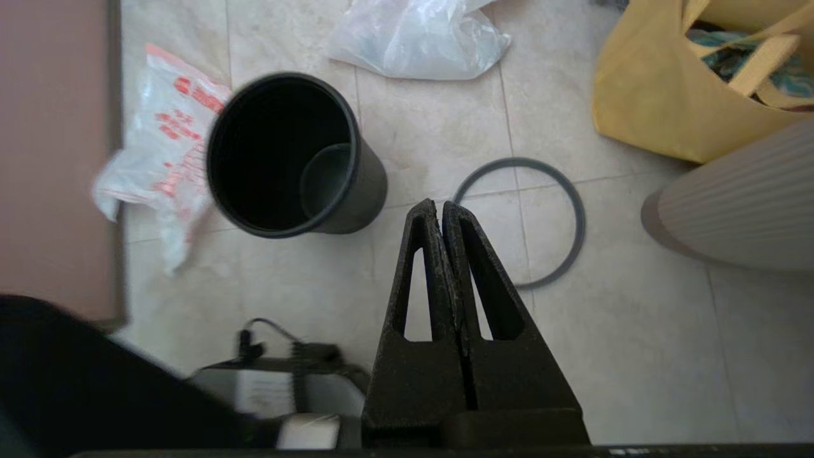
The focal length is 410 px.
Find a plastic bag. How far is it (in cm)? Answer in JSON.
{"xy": [408, 39], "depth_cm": 77.6}
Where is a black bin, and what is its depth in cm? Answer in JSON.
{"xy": [295, 170], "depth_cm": 85.9}
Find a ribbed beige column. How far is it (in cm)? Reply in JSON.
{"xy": [730, 215], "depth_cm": 49.2}
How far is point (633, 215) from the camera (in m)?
0.748
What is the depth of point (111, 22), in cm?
100.9
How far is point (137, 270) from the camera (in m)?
0.958
